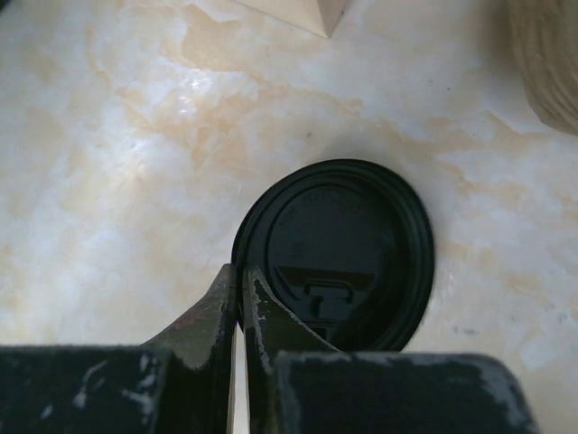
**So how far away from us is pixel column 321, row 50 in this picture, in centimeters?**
19

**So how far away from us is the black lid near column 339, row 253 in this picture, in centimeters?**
17

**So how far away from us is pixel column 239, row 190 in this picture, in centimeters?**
20

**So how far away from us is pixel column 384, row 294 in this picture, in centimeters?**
18

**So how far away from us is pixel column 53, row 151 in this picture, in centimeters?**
21

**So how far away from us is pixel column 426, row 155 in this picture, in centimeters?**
19

